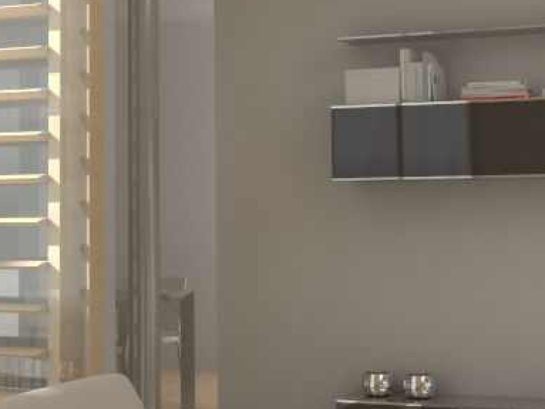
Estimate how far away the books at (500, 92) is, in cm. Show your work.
Opposite edges: (460, 93), (532, 92)
Real size ~ 29.0 cm
Size in pixels = sqrt((532 - 460)**2 + (93 - 92)**2) = 72 px
Focal length ~ 1260 px
Distance = focal length * real size / size in pixels = 1260 * 29.0 / 72 = 507.5 cm
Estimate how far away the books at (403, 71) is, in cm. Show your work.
Opposite edges: (403, 48), (401, 102)
Real size ~ 22.6 cm
Size in pixels = sqrt((403 - 401)**2 + (102 - 48)**2) = 54 px
Distance = focal length * real size / size in pixels = 1260 * 22.6 / 54 = 527.3 cm
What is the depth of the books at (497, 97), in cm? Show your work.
Opposite edges: (458, 97), (534, 97)
Real size ~ 30.8 cm
Size in pixels = 534 - 458 = 76 px
Distance = focal length * real size / size in pixels = 1260 * 30.8 / 76 = 510.6 cm
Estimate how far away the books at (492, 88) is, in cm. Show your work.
Opposite edges: (461, 90), (529, 88)
Real size ~ 27.5 cm
Size in pixels = sqrt((529 - 461)**2 + (90 - 88)**2) = 68 px
Distance = focal length * real size / size in pixels = 1260 * 27.5 / 68 = 509.6 cm
